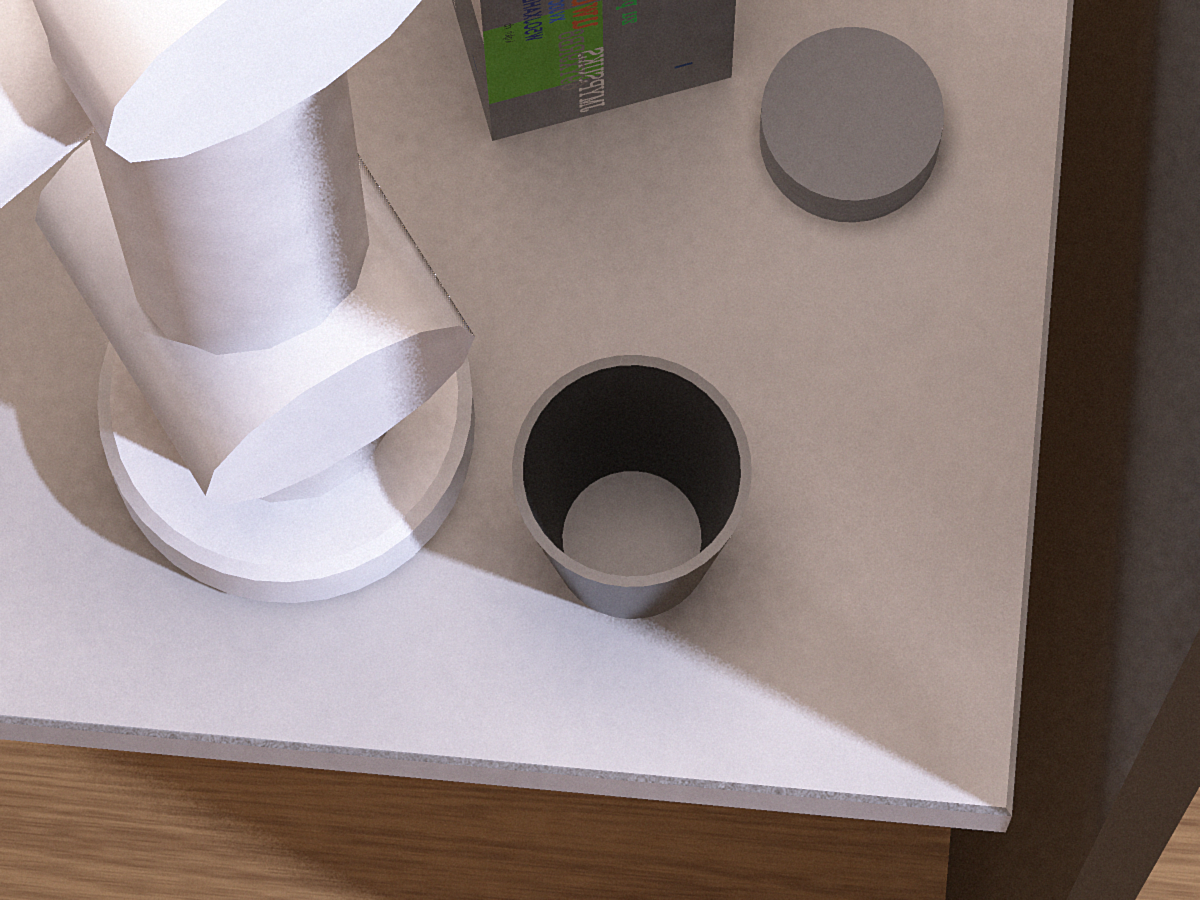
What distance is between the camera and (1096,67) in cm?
177.2

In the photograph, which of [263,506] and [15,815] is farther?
[15,815]

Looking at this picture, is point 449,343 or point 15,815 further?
point 15,815

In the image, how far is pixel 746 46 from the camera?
1535 millimetres

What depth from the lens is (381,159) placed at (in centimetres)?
152.6

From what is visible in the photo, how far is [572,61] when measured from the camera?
4.846ft

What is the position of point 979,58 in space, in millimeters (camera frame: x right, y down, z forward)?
(115, -119, 1533)

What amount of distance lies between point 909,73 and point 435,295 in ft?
0.763

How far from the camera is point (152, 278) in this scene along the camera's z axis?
1270 millimetres

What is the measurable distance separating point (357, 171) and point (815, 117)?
0.275 metres

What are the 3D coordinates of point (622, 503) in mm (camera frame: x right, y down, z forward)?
(7, 16, 1495)

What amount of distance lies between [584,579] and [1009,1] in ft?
0.818

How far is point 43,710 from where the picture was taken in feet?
4.869

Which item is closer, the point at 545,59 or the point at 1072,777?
the point at 545,59

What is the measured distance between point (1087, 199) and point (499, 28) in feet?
1.245

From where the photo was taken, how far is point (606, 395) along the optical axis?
1440mm

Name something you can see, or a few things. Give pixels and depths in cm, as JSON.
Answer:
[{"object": "cylinder", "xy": [851, 124], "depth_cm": 150.5}]

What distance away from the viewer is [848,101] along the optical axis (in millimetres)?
1507
